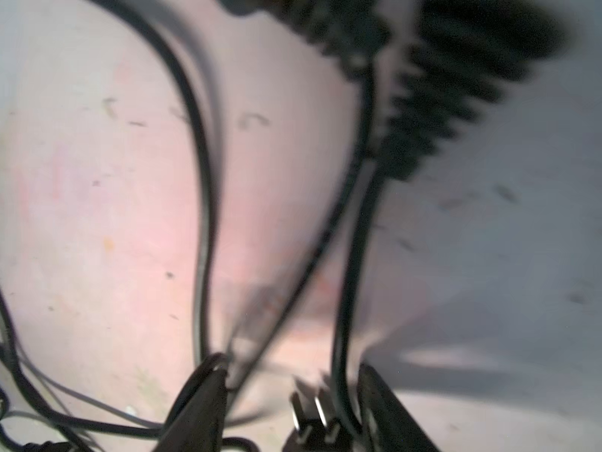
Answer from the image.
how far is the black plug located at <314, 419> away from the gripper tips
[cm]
2.9 cm away.

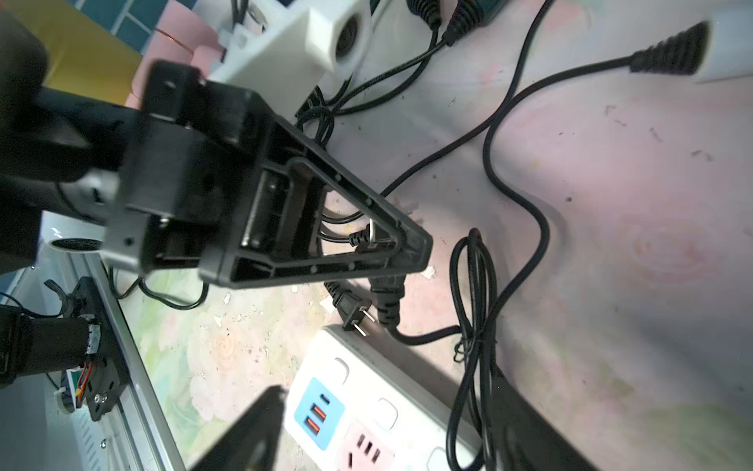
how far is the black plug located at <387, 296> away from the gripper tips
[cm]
5.2 cm away.

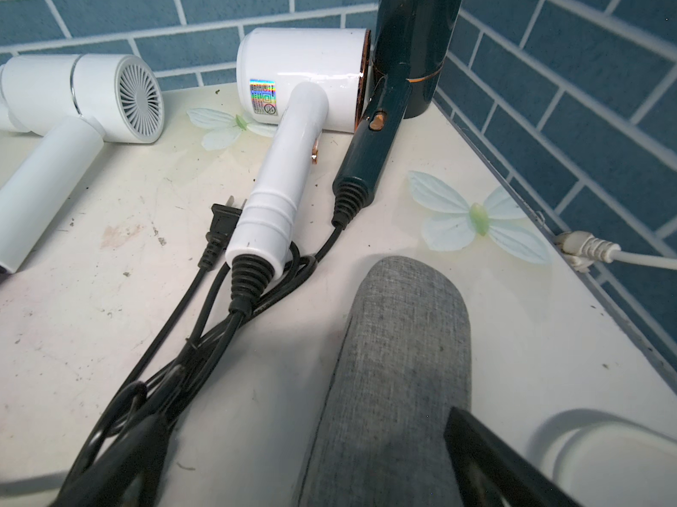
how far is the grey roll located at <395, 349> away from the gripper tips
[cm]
5.4 cm away.

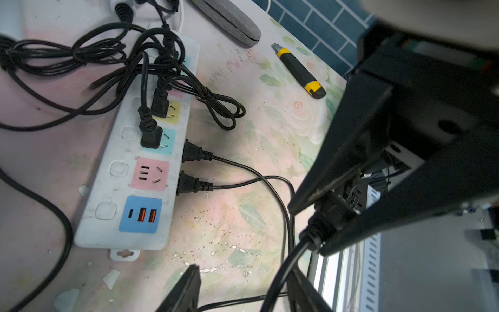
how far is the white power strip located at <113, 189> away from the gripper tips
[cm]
15.6 cm away.

